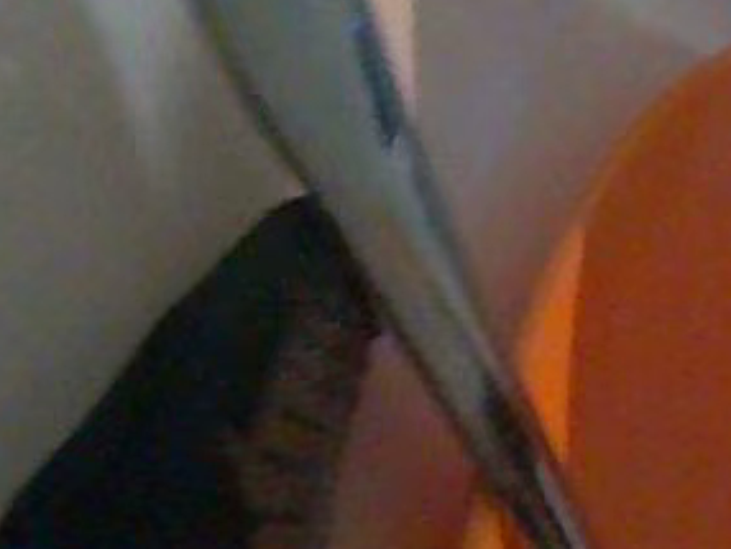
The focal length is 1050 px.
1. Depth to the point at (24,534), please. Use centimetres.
The point at (24,534) appears at a camera distance of 6.8cm.
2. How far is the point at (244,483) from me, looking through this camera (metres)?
Measured from the camera, the point at (244,483) is 0.072m away.
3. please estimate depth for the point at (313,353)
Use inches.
The point at (313,353) lies at roughly 3.3in from the camera.
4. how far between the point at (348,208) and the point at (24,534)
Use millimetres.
The point at (348,208) and the point at (24,534) are 43mm apart.
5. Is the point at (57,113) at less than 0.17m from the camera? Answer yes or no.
Yes
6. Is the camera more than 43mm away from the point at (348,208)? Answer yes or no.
Yes
